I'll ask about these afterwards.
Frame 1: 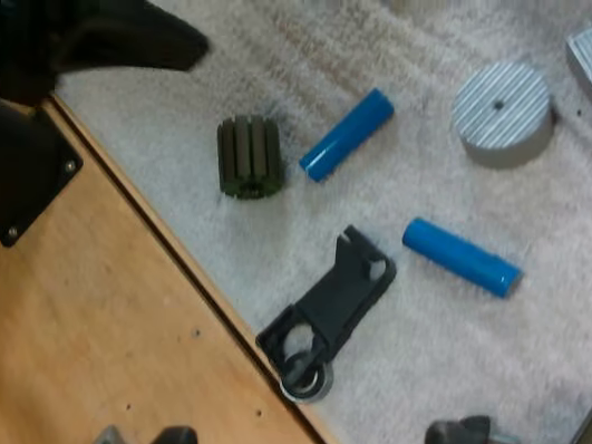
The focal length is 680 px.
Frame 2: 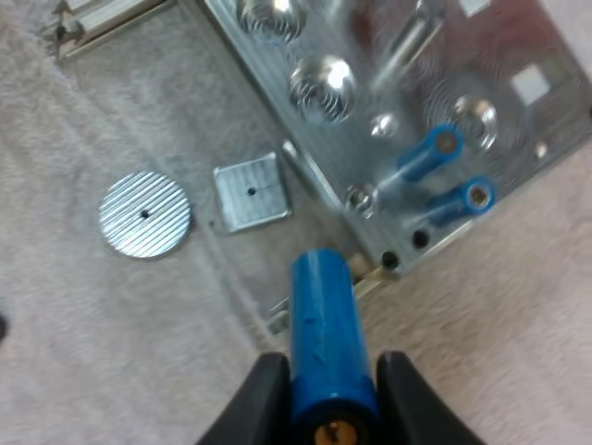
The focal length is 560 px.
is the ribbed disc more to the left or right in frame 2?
left
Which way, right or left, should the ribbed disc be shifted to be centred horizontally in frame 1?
left
